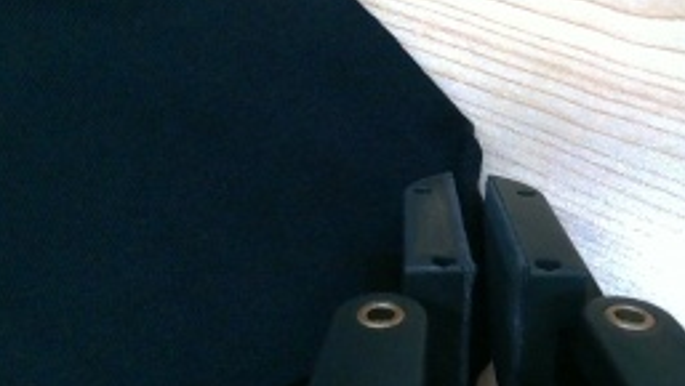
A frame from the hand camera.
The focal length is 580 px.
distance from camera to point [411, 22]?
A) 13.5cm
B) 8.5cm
A

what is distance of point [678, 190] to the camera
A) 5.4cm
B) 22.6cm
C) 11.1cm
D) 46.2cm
C

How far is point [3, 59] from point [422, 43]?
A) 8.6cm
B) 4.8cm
A

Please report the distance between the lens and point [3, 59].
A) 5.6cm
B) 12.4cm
B

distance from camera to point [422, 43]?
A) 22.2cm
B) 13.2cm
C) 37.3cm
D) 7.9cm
B

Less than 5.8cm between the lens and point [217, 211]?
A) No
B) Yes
A

